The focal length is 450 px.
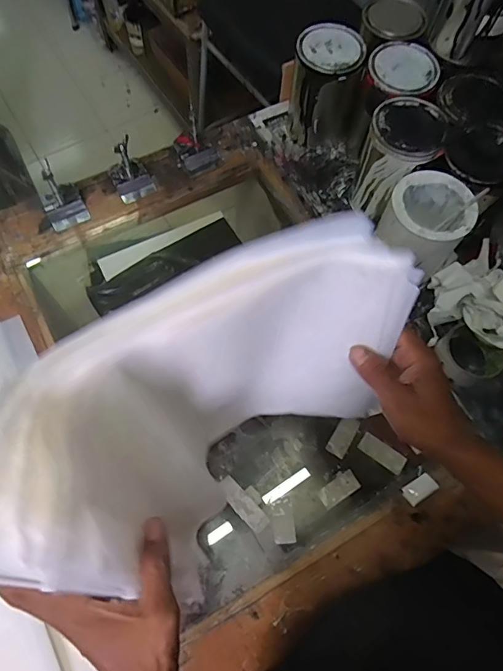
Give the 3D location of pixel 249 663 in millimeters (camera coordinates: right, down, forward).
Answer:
(-2, 367, 499)

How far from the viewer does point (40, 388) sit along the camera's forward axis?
276 mm

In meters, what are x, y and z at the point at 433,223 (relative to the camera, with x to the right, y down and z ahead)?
(0.267, -0.165, 0.656)

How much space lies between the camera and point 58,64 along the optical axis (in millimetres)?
1853

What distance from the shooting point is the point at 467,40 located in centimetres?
62.0

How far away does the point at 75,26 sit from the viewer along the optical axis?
1893 mm

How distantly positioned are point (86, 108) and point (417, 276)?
1.882 m

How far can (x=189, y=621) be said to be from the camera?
51.5 cm

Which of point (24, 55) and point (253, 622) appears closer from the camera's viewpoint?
point (253, 622)

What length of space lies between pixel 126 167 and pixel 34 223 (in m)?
0.170

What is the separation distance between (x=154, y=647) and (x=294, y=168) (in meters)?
0.689

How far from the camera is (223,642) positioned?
50.6 cm

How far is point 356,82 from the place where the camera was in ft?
2.272

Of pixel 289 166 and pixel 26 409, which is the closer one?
pixel 26 409

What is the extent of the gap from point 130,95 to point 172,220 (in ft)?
2.049

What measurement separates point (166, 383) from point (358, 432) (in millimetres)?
327

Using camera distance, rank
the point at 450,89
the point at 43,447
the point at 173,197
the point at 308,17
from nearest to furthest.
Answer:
the point at 43,447 < the point at 450,89 < the point at 173,197 < the point at 308,17

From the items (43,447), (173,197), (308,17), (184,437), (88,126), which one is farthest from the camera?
(88,126)

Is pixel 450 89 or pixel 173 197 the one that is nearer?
pixel 450 89

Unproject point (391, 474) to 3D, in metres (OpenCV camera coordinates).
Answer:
(0.183, 0.183, 0.584)

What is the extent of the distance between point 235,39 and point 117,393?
3.233ft

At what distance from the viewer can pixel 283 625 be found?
0.514m

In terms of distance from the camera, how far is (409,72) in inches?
25.52
